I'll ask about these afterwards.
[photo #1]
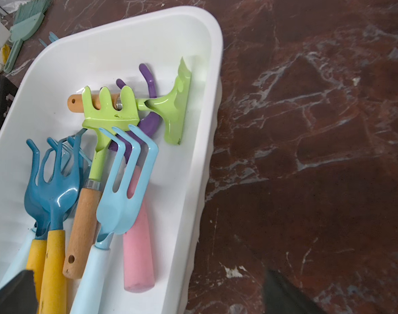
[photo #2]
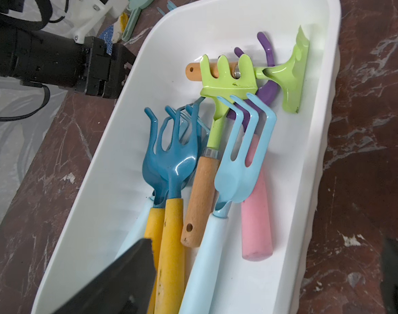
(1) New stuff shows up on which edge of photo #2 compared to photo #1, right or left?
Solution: Left
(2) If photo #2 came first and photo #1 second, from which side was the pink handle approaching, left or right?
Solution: Right
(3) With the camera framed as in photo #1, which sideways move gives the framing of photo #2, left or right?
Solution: Left
